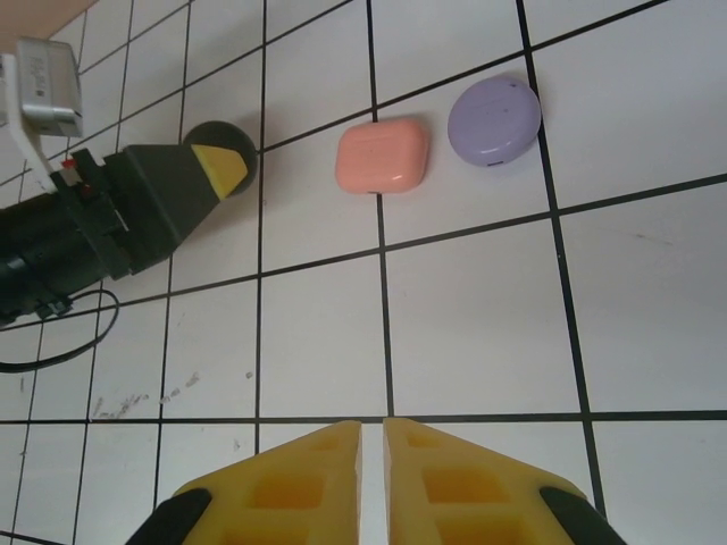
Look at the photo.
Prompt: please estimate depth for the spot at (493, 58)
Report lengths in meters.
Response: Approx. 0.265 m.

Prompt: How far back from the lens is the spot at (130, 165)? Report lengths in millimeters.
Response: Approx. 233 mm.

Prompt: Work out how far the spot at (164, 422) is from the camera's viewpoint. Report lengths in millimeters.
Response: Approx. 343 mm.

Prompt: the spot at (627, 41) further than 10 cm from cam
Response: Yes.

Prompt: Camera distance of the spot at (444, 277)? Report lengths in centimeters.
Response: Approx. 25.2 cm.

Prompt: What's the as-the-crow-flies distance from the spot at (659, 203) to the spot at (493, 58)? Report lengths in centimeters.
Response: Approx. 12.7 cm.

